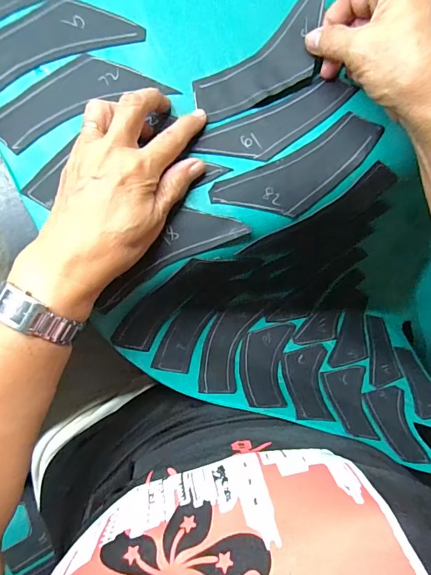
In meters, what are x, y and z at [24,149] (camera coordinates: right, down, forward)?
(-0.146, -0.106, 0.316)

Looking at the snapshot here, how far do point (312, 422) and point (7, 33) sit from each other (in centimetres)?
38.6

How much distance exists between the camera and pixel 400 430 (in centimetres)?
36.4

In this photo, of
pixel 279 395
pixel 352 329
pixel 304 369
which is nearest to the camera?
pixel 279 395

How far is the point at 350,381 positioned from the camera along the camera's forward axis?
1.399 feet

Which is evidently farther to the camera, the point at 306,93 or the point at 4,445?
the point at 306,93

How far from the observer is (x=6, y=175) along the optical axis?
0.315 meters

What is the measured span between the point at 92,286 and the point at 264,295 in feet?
0.644

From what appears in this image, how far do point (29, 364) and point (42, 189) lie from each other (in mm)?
137

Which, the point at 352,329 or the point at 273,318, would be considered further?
the point at 352,329

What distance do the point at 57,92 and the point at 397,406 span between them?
420 mm

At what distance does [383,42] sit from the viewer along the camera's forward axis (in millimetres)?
265

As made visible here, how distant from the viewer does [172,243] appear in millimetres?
315

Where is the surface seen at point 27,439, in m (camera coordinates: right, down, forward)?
(-0.126, 0.102, 0.270)

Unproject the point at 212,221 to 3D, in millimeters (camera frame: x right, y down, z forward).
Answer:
(-3, -51, 316)

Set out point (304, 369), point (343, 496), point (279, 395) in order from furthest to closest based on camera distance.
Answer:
1. point (304, 369)
2. point (279, 395)
3. point (343, 496)

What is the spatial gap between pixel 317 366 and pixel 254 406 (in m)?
0.119

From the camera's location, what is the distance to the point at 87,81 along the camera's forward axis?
1.050 feet

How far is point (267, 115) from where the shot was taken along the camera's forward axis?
0.330m

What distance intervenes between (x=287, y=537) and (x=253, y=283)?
24.0cm

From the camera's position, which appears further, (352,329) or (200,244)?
(352,329)

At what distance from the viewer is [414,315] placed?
608 mm

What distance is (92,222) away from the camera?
10.52 inches
